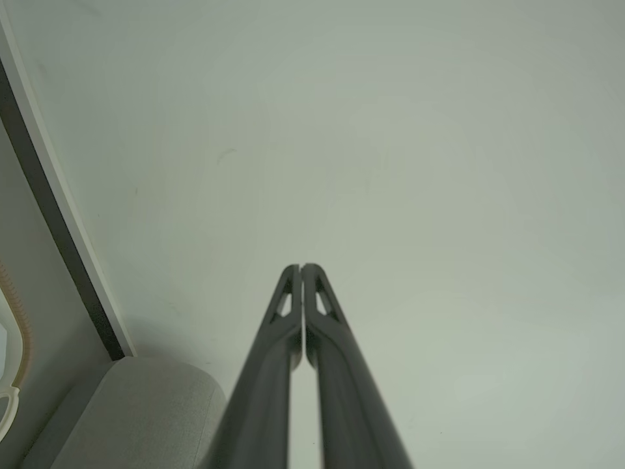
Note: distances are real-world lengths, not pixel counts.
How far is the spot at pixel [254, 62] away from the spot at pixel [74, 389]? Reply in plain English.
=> Close to 72.5 centimetres.
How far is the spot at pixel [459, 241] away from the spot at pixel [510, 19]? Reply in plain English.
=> Close to 35.9 centimetres.
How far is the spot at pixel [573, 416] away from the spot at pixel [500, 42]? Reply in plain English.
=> Close to 107.9 centimetres.
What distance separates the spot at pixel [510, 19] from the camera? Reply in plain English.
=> 44.9 centimetres, roughly.
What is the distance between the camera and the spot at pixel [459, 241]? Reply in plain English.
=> It's roughly 62.9 centimetres from the lens.
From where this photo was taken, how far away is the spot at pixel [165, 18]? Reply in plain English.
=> 43.7 centimetres or so.
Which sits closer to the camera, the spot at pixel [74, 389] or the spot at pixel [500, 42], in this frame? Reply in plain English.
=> the spot at pixel [500, 42]
